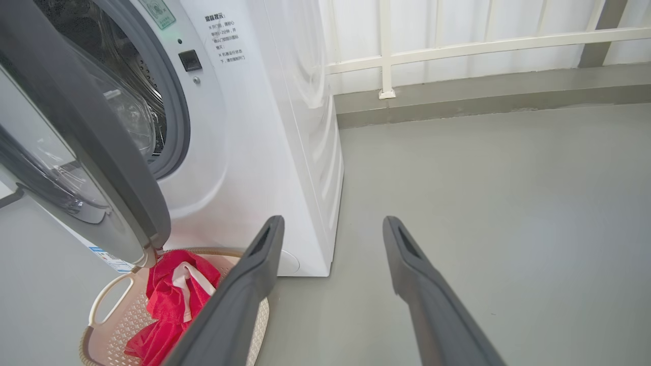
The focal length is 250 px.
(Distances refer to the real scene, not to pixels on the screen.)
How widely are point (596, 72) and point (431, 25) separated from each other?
0.77 metres

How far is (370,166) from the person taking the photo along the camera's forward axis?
3.025ft

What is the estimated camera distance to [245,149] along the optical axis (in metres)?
0.35

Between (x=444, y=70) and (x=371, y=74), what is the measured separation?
14.09 inches

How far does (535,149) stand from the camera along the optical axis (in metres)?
0.82

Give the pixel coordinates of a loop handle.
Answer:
(109,297)

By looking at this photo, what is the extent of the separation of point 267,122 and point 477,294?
50.2cm

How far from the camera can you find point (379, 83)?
47.40 inches

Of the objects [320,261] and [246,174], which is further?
[320,261]

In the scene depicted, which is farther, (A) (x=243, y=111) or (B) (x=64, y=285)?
(B) (x=64, y=285)

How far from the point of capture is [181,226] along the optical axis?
0.49 meters

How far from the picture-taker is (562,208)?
0.61 meters

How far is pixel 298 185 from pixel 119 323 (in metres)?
0.45

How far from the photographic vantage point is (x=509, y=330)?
0.43 meters

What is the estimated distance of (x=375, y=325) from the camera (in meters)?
0.48

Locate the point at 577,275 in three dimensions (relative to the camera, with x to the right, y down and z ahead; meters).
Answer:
(0.499, 0.145, 0.474)

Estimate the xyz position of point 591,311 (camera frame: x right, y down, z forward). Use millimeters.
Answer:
(475, 195, 421)

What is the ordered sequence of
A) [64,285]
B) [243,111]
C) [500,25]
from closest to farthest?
[243,111] < [64,285] < [500,25]
